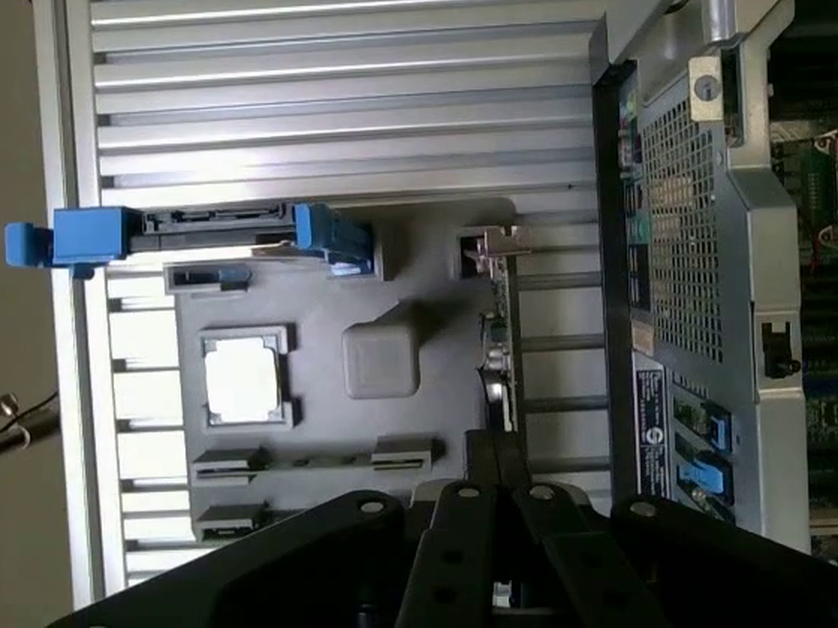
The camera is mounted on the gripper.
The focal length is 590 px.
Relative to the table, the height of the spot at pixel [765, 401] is 7 inches.
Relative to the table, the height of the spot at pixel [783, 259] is 7 inches.
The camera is 15 inches above the table.
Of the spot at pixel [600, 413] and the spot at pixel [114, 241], the spot at pixel [114, 241] is higher.
